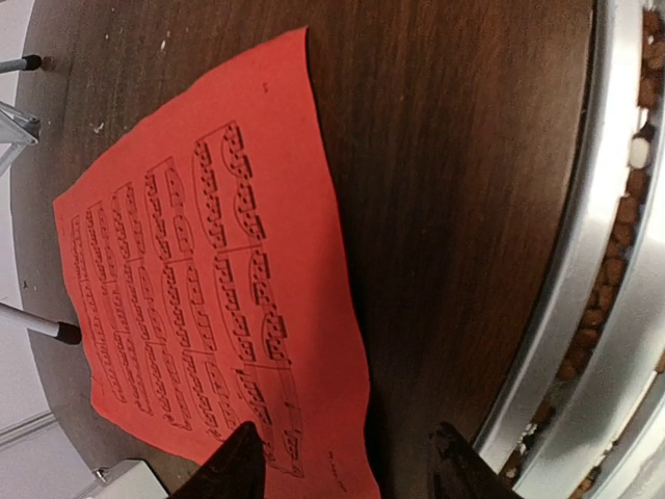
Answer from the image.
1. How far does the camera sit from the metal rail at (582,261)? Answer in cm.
about 7.9cm
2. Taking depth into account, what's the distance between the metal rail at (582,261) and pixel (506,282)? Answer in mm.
about 23mm
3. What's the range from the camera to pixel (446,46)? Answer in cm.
about 8.6cm
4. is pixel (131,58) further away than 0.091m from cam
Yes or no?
yes
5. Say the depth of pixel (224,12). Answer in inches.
about 4.7in
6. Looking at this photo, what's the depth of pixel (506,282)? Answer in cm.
about 9.0cm
